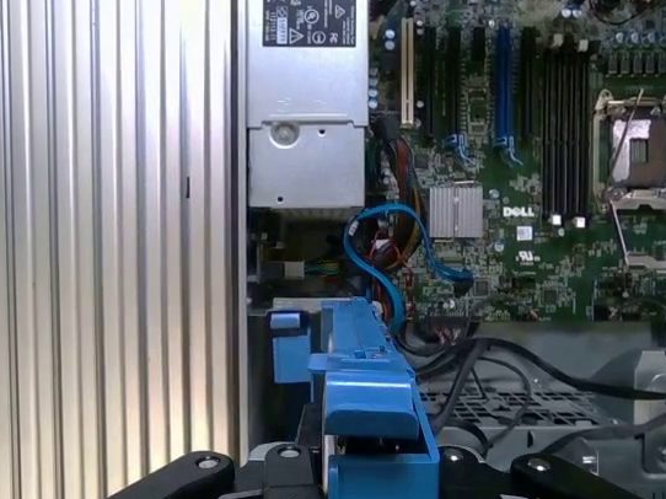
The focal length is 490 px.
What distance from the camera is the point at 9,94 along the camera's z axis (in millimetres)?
416

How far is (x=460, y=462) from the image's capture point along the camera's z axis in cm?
11.4

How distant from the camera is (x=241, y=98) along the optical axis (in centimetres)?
25.8

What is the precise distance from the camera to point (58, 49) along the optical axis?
1.365ft

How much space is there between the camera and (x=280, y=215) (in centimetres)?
30.7

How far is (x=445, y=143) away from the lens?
41.1cm

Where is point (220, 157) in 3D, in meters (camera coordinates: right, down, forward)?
(-0.097, -0.079, 0.422)

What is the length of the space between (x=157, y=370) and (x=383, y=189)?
247 mm

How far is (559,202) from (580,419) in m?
0.174

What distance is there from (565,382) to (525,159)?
7.40 inches

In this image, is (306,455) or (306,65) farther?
(306,65)

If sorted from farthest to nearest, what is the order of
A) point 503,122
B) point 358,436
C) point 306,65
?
point 503,122 > point 306,65 > point 358,436

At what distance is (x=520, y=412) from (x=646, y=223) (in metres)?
0.209

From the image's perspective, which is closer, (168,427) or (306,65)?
(306,65)

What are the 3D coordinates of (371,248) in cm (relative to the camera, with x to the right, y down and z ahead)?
(2.9, 0.0, 36.6)

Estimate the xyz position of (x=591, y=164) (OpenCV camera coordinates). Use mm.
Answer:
(216, -71, 415)

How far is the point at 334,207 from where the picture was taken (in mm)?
267

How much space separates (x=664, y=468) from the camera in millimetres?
334

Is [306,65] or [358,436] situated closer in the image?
[358,436]

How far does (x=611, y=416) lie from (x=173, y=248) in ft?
1.202

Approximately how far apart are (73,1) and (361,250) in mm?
329

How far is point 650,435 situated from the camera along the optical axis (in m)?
0.333

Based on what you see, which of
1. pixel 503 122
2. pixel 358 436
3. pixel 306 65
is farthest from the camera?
pixel 503 122
